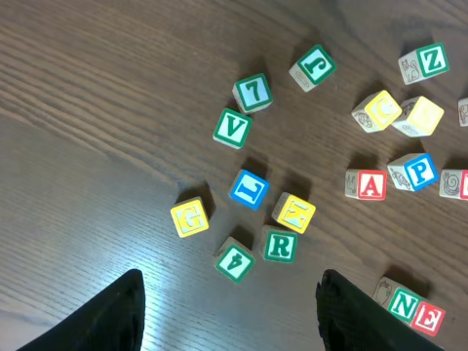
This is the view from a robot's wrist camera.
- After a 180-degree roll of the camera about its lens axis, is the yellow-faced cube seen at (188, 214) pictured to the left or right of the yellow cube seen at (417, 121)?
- Right.
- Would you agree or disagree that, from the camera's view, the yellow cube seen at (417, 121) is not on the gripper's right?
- Disagree.
